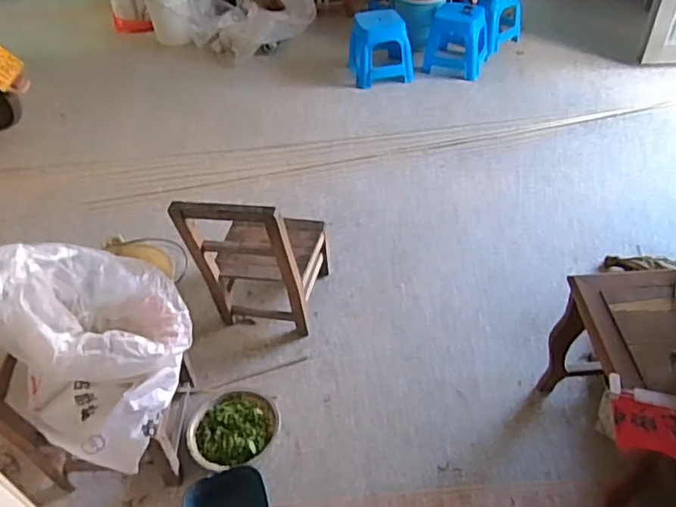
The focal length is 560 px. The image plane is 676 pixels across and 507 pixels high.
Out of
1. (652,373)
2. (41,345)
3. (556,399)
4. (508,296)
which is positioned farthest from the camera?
(508,296)

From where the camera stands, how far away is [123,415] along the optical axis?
1.393 meters

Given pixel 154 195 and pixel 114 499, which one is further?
pixel 154 195

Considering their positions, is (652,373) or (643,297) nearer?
(652,373)

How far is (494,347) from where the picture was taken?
185.3 centimetres

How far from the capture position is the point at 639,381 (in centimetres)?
119.1

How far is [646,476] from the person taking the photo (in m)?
1.394

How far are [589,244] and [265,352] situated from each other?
4.418 feet

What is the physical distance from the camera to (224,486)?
1.472 meters

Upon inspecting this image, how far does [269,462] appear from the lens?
1597mm

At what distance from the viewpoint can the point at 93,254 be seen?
148.2cm

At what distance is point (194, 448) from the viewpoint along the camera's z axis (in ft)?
5.239

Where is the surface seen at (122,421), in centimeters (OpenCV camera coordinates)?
(-51.3, 40.2, 139.0)

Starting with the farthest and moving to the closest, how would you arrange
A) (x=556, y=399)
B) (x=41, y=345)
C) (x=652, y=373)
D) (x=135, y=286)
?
(x=556, y=399), (x=135, y=286), (x=41, y=345), (x=652, y=373)

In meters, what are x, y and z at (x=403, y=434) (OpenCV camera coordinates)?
(0.192, 0.532, 1.647)

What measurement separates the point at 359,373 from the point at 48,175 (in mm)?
1729

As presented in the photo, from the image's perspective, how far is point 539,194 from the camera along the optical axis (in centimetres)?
242.4

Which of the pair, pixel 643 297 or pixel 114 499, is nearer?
pixel 643 297

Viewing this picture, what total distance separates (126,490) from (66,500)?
154 millimetres

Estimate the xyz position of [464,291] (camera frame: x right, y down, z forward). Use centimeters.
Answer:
(46.2, 13.9, 203.3)

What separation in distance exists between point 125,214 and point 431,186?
1.297 meters

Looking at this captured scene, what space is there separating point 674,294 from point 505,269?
2.541 feet

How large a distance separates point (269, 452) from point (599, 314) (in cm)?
96.7
